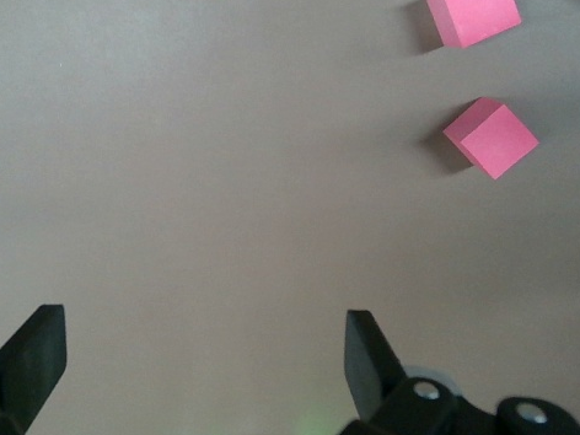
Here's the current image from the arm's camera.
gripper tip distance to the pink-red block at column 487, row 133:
45cm
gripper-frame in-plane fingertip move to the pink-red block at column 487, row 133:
28cm right, then 5cm up
